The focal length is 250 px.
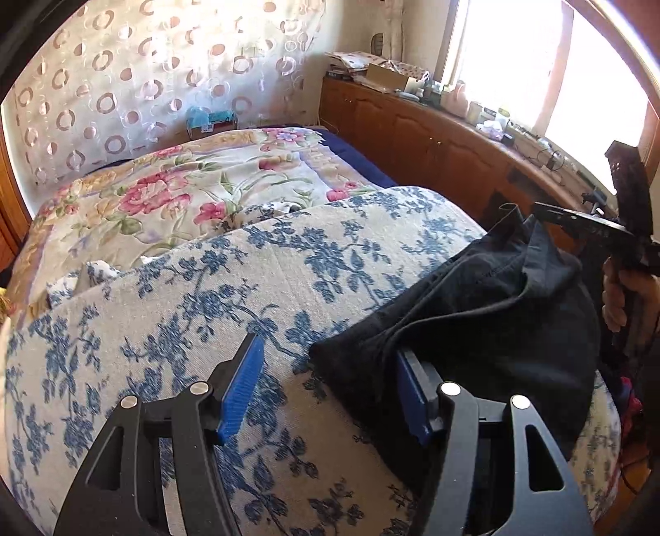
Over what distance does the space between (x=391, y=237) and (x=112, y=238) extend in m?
0.609

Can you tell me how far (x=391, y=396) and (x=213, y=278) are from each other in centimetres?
11.9

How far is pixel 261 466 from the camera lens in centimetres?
8.7

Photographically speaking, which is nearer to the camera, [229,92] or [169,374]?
[169,374]

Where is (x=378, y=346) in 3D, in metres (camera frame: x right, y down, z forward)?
(0.025, 0.031, 0.111)

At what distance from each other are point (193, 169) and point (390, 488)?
0.869 meters

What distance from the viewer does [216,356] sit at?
0.384 feet

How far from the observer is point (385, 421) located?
0.336 feet

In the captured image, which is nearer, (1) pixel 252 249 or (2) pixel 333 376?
(2) pixel 333 376

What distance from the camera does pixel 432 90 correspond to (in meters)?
1.044

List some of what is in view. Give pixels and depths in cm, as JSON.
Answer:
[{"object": "black garment", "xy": [487, 313], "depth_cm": 10.9}, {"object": "blue-flowered cushion", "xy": [256, 280], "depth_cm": 15.0}, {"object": "wooden cabinet", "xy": [413, 132], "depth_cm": 105.5}]

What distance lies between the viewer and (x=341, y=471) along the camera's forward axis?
9.1cm

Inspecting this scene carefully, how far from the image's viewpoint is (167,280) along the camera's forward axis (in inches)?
5.48

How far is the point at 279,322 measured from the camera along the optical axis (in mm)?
135

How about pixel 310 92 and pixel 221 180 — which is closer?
pixel 221 180

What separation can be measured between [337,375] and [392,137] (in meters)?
1.368

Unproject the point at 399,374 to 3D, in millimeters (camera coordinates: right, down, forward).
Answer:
(31, 39, 95)

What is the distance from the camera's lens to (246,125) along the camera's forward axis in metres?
1.343
